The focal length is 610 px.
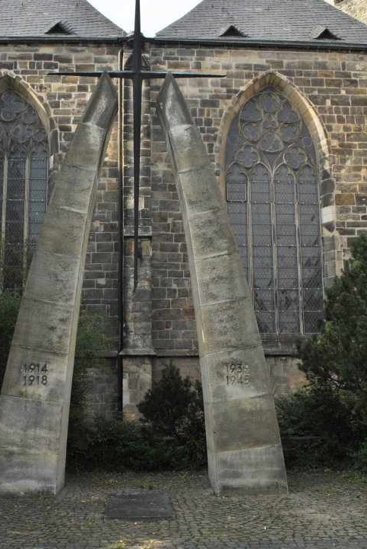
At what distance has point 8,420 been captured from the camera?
6.82 meters

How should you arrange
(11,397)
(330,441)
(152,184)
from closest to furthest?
(11,397) → (330,441) → (152,184)

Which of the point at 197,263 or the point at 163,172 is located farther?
the point at 163,172

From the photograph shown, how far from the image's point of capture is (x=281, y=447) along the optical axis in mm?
7058

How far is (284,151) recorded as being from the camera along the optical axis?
15390 millimetres

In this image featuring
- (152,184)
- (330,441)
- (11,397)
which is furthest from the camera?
(152,184)

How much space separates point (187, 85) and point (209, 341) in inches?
365

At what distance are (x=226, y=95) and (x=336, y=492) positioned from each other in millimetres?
10501

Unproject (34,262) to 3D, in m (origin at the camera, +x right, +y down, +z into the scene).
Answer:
(-1.80, -0.14, 7.35)

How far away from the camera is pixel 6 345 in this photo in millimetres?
9239

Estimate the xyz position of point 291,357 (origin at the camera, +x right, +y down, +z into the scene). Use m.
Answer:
(2.38, 1.82, 13.62)

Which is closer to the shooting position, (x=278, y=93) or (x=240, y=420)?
(x=240, y=420)

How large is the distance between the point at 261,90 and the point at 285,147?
1.58m

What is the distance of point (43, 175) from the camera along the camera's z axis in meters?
14.8

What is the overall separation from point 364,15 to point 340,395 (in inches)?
701

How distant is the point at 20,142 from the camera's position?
1496 cm

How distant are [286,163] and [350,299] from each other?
7.73 m

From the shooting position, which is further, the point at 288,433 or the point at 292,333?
the point at 292,333

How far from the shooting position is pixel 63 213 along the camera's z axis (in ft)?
24.9

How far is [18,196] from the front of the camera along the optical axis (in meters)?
14.6

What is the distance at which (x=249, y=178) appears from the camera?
1521 cm

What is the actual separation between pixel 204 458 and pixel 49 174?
8427mm

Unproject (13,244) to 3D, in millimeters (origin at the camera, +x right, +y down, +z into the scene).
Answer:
(-3716, -655, 13263)
